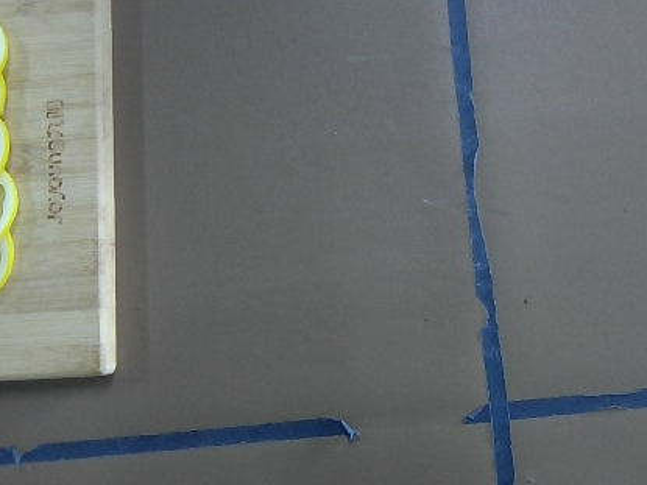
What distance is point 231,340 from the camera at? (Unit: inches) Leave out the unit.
16.1
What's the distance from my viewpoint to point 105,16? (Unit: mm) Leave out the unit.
432
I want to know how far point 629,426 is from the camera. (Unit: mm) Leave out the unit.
371
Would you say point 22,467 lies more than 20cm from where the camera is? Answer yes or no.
yes
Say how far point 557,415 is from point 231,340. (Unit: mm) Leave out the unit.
183
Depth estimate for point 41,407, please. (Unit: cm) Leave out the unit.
41.8
